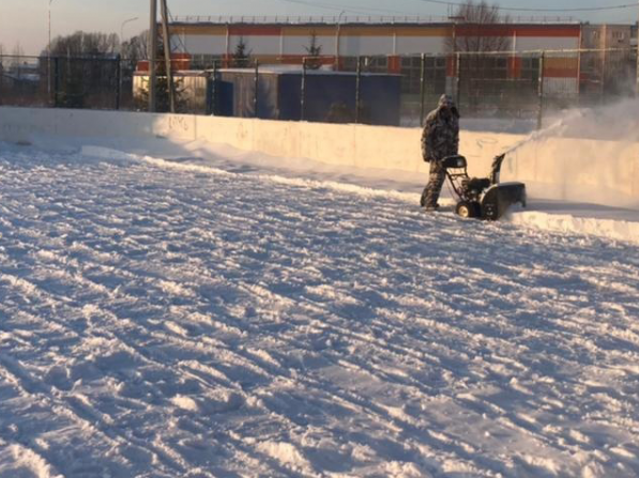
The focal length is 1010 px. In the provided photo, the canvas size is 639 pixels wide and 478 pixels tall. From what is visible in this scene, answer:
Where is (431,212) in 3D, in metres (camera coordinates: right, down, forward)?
(1.80, -0.44, 16.47)

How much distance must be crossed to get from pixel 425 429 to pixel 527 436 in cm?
58

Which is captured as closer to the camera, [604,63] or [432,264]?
[432,264]

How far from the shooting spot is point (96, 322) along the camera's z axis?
8476mm

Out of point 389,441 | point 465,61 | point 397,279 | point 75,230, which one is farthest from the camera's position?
point 465,61

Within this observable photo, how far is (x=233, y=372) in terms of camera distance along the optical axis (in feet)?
23.6

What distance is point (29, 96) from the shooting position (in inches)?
1562

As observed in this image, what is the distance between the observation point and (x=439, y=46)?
253 ft

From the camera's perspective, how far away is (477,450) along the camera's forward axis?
580 cm

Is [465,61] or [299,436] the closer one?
[299,436]

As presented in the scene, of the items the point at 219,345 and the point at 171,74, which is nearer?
the point at 219,345

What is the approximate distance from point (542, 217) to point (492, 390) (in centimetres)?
884

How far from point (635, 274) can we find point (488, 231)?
344 cm

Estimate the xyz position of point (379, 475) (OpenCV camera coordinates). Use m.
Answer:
(0.31, 1.23, 5.43)

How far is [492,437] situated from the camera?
6.01m

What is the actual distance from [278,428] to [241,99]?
1299 inches

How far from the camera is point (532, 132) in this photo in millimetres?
20018

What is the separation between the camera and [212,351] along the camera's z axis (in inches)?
304

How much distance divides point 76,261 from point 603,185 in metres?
10.1

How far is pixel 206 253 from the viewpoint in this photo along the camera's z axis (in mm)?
12002

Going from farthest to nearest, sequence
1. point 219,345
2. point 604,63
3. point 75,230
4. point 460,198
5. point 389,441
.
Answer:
point 604,63 → point 460,198 → point 75,230 → point 219,345 → point 389,441

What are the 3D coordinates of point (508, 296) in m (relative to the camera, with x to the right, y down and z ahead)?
(1.84, 0.56, 10.06)

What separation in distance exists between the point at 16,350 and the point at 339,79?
108 feet
